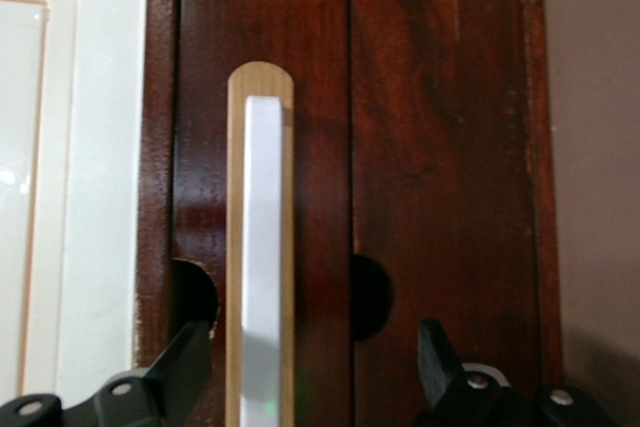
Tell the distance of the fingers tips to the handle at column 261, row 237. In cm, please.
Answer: 3.8 cm
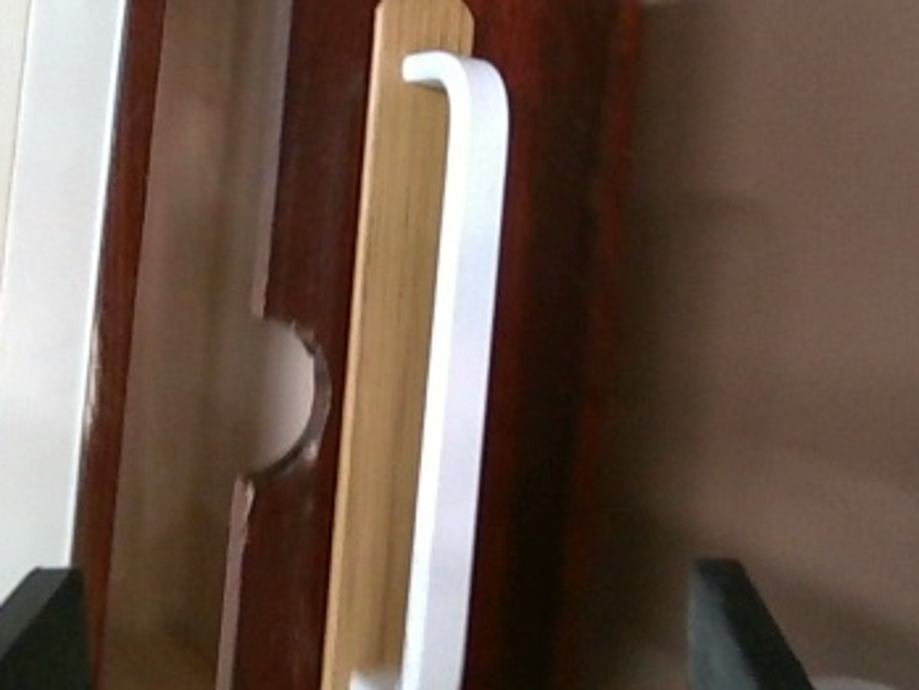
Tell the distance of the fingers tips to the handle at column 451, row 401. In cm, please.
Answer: 8.0 cm
